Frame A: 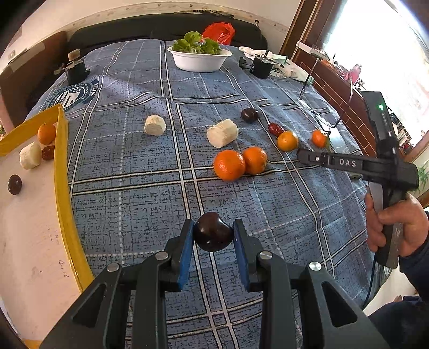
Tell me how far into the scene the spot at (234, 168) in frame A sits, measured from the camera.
About 0.176 m.
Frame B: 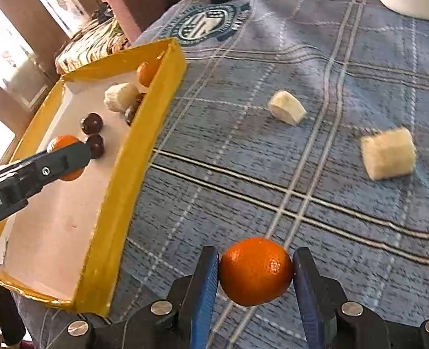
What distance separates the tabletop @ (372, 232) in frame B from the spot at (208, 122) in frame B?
About 0.179 m.
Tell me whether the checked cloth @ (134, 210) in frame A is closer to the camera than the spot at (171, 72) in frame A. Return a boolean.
True
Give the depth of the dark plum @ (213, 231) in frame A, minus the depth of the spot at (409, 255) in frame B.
-0.028 m.
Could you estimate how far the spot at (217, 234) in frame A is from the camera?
About 0.111 m.
